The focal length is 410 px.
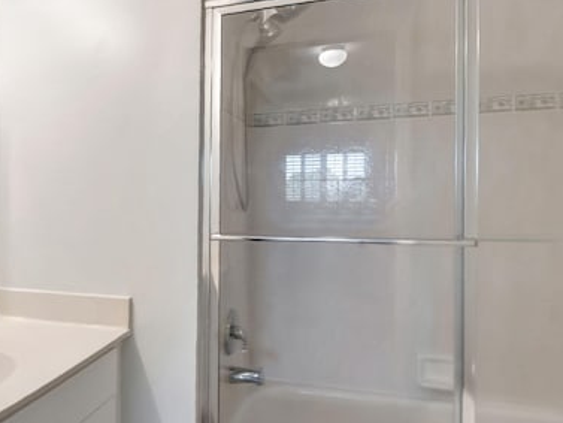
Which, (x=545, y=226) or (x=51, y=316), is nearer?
(x=51, y=316)

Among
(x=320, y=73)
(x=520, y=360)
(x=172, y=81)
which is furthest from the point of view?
(x=520, y=360)

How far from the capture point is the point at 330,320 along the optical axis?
2.08 m

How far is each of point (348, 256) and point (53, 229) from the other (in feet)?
4.26

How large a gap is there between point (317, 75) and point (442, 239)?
83cm

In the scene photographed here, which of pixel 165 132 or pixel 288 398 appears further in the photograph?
pixel 288 398

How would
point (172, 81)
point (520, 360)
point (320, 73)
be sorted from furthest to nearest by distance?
1. point (520, 360)
2. point (320, 73)
3. point (172, 81)

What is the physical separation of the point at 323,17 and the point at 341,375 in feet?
5.21

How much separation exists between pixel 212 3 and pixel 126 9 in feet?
1.01

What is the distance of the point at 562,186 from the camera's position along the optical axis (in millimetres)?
2063

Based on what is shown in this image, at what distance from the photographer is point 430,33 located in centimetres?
158

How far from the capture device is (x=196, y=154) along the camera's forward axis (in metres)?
1.33

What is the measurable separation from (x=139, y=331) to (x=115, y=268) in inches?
9.1

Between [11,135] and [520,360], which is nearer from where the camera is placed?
[11,135]

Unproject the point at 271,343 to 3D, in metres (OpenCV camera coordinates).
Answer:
(-0.07, 0.60, 1.97)

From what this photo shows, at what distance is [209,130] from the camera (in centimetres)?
139

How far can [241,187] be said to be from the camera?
62.7 inches

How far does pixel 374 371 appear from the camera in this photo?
6.81 ft

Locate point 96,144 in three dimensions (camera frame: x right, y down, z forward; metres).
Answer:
(-0.67, -0.24, 1.36)

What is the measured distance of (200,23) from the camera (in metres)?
1.30

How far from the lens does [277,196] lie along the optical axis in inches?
69.3

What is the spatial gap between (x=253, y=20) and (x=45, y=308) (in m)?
1.32

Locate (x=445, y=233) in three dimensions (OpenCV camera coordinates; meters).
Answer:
(0.59, 0.07, 1.67)
